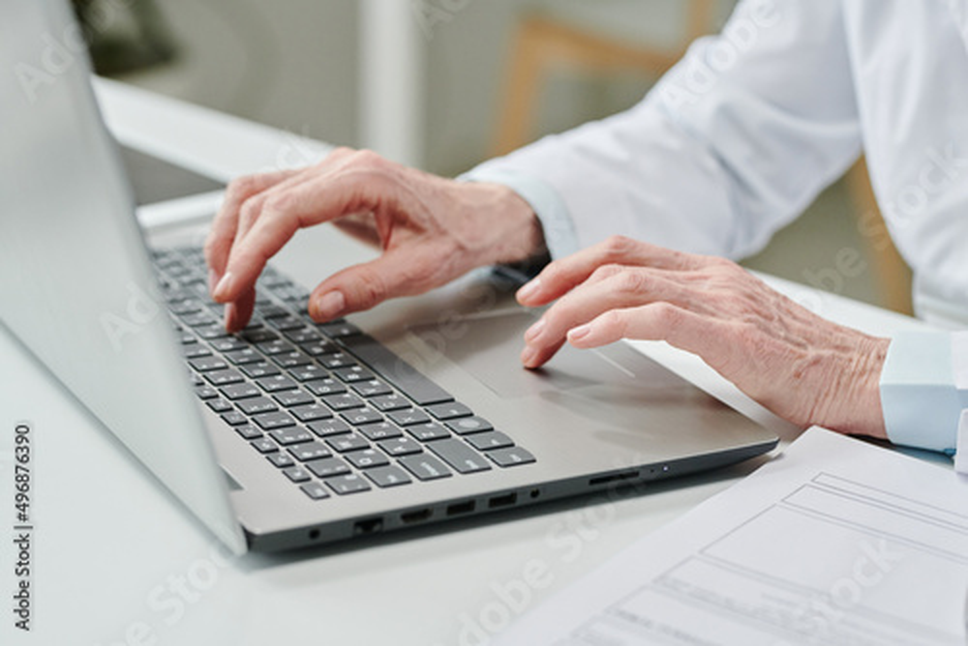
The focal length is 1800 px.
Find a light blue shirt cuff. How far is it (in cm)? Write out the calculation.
Pixel: (539, 204)
Opposite edges: (475, 169), (577, 242)
Size in the image = √((577 − 475)² + (242 − 169)²) = 125 px
Real size ≈ 7.6 cm
Depth = focal length × real size / size in the image = 1800 × 7.6 / 125 = 109.4 cm
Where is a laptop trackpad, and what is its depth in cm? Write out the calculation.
Pixel: (504, 356)
Opposite edges: (411, 331), (659, 372)
Size in the image = √((659 − 411)² + (372 − 331)²) = 251 px
Real size ≈ 12.5 cm
Depth = focal length × real size / size in the image = 1800 × 12.5 / 251 = 89.6 cm
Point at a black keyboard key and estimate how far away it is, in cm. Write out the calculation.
Pixel: (395, 370)
Opposite edges: (345, 337), (448, 401)
Size in the image = √((448 − 345)² + (401 − 337)²) = 121 px
Real size ≈ 5.9 cm
Depth = focal length × real size / size in the image = 1800 × 5.9 / 121 = 87.8 cm
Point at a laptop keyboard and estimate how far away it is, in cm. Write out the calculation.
Pixel: (324, 391)
Opposite edges: (165, 298), (533, 461)
Size in the image = √((533 − 165)² + (461 − 298)²) = 402 px
Real size ≈ 18.7 cm
Depth = focal length × real size / size in the image = 1800 × 18.7 / 402 = 83.7 cm
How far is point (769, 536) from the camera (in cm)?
75.7
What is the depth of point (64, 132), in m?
0.711
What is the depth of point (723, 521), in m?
0.770
